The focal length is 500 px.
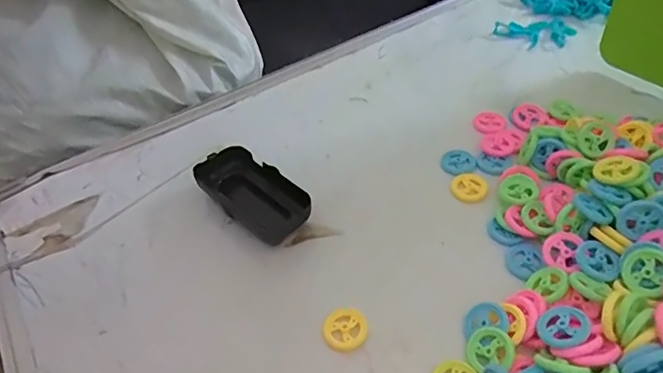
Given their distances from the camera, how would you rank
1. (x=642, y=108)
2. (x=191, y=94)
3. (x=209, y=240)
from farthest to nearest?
(x=191, y=94)
(x=642, y=108)
(x=209, y=240)

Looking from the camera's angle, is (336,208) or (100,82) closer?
(336,208)

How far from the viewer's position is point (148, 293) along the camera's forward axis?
0.38 metres

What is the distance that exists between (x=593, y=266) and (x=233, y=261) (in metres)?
0.26

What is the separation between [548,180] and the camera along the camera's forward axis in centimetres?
42.5

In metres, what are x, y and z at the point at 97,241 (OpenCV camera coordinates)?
(-0.195, 0.045, 0.418)

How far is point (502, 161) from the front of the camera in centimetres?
44.6

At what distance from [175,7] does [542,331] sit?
2.287 ft

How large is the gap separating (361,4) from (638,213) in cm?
125.2

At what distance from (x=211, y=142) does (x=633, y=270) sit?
0.36 m

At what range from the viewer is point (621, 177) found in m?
0.36

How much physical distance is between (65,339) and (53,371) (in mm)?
22

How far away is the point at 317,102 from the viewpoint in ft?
1.73

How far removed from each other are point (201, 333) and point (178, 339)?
1.7 cm

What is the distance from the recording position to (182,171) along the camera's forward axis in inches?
18.40

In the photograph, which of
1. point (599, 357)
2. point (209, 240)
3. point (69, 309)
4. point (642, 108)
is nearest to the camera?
point (599, 357)

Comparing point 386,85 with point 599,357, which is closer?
point 599,357

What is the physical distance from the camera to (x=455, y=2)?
682 mm

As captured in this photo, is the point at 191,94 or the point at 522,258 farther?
the point at 191,94

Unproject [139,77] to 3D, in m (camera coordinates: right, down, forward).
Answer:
(-0.275, -0.156, 0.717)

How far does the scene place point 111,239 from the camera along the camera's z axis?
0.42 m

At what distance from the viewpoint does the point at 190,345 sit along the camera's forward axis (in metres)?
0.38

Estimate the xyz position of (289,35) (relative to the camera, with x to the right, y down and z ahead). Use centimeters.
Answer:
(-11.9, -42.9, 142.1)
